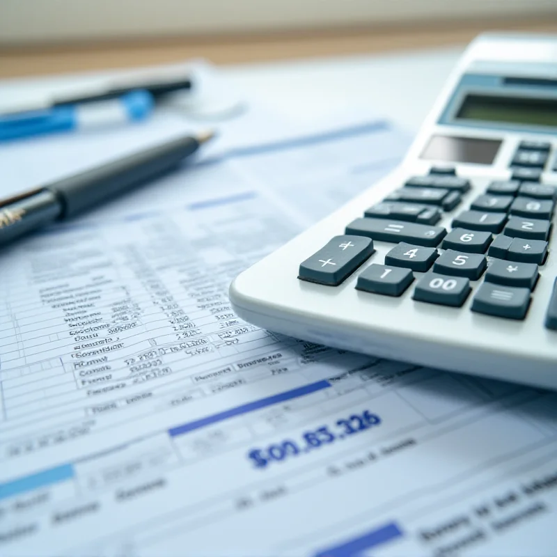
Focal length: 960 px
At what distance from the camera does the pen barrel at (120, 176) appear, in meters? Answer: 0.331
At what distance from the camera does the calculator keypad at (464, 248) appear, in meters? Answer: 0.245
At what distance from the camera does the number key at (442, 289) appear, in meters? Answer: 0.224
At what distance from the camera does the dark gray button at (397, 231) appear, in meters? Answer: 0.254
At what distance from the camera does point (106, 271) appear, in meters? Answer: 0.281
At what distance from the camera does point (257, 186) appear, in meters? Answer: 0.348
